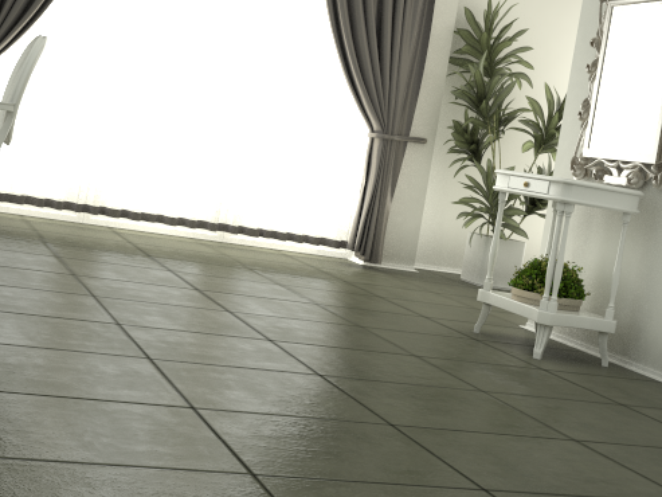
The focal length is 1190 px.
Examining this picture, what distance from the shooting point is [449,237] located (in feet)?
30.0

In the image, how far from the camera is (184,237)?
837cm

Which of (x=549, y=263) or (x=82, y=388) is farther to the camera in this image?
(x=549, y=263)

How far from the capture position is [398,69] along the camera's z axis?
8.23 metres

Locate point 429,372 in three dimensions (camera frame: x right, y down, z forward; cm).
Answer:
(36, 46, 441)

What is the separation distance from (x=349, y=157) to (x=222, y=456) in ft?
18.7

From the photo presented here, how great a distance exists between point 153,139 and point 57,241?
4.43 feet

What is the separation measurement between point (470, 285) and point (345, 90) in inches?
63.9

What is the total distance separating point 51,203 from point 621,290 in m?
3.89

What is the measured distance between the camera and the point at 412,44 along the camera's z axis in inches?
324

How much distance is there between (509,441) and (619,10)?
3.01 meters

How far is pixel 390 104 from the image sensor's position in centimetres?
821

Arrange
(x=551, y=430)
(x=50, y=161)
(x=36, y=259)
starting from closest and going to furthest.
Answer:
(x=551, y=430), (x=36, y=259), (x=50, y=161)

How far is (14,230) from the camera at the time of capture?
6.94m

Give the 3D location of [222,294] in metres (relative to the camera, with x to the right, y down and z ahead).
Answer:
(-0.51, 0.22, 5.63)

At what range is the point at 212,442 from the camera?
289 cm

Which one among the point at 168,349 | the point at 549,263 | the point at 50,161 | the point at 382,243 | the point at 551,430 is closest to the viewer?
the point at 551,430

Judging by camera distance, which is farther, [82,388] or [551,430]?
[551,430]

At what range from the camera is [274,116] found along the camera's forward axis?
26.6 ft

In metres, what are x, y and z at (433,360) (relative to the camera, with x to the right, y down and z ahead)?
(0.40, 0.44, 4.72)

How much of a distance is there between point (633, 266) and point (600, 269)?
0.86 ft

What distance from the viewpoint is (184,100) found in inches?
313

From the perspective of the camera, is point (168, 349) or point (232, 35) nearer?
point (168, 349)
